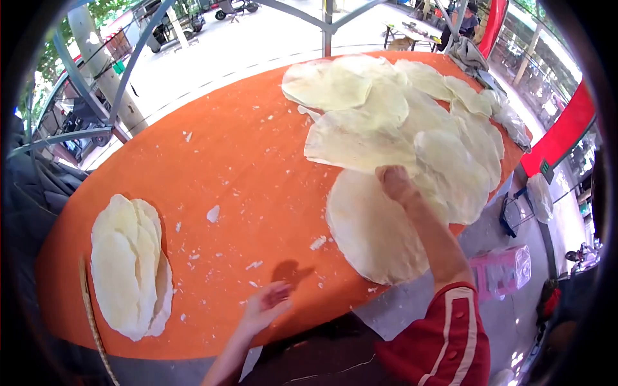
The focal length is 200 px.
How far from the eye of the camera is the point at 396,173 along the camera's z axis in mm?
396

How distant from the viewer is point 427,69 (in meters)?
0.858

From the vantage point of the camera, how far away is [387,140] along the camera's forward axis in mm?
617

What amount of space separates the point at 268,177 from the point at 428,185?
50.4 centimetres

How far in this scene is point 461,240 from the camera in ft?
4.281

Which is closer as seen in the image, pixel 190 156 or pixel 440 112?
pixel 190 156

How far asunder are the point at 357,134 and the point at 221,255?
1.835 feet

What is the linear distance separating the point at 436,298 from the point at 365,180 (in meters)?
0.366

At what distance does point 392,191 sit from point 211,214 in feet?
1.568

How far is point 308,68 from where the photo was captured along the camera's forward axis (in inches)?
30.89

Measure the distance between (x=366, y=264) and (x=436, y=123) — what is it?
0.650 metres

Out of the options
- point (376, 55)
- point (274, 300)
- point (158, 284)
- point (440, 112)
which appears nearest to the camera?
point (274, 300)

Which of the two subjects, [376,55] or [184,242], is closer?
[184,242]

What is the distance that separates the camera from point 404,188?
38.0 centimetres

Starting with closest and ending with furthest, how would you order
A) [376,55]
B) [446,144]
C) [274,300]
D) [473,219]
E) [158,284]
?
[274,300] → [158,284] → [473,219] → [446,144] → [376,55]

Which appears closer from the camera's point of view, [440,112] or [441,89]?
[440,112]

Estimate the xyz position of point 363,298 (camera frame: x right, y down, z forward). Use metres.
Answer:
(0.146, 0.261, 0.433)

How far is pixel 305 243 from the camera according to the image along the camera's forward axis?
0.493 m

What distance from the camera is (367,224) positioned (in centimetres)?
50.3

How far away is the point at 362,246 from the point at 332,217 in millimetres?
108

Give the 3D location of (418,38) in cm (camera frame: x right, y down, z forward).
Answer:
(173.5, -240.4, 192.8)

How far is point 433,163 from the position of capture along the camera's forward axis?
0.584m

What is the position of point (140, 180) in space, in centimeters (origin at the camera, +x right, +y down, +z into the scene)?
(-64.6, -5.6, 57.1)
